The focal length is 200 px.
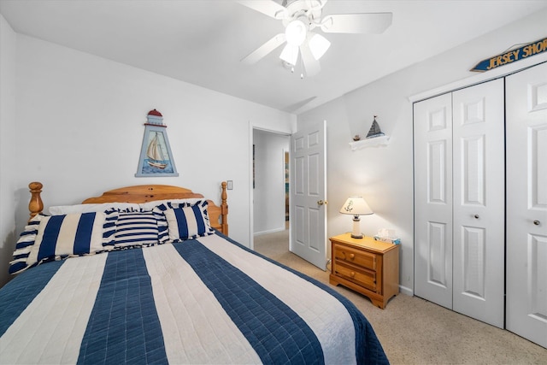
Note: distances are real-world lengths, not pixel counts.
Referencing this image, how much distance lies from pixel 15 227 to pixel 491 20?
419 cm

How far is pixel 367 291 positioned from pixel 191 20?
9.46 ft

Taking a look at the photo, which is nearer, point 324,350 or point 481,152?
point 324,350

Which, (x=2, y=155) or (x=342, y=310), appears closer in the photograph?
(x=342, y=310)

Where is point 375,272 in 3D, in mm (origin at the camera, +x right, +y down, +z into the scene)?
(1011, 888, 2002)

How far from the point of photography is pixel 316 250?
9.57ft

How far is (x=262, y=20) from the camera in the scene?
1.54 metres

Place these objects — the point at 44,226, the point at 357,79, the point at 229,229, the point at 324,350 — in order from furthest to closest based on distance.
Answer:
the point at 229,229, the point at 357,79, the point at 44,226, the point at 324,350

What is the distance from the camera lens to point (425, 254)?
2.06 meters

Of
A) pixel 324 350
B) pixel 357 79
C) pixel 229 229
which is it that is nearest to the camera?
pixel 324 350

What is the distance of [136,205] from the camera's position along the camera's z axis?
1979 millimetres

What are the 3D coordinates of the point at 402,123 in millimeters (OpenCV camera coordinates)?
(1418, -650, 2229)

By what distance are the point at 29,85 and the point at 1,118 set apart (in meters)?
0.43

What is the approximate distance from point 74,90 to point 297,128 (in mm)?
2899

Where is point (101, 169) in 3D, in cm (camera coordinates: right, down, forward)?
(-172, -13, 202)

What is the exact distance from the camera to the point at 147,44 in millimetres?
1822

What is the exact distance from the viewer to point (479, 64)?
1.72 meters

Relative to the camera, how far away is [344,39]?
173 cm

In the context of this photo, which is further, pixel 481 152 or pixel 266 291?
pixel 481 152

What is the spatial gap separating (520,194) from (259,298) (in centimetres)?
211

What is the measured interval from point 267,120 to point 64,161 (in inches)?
96.2

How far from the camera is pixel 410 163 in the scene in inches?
85.0

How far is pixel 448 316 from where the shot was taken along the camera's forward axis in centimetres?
181
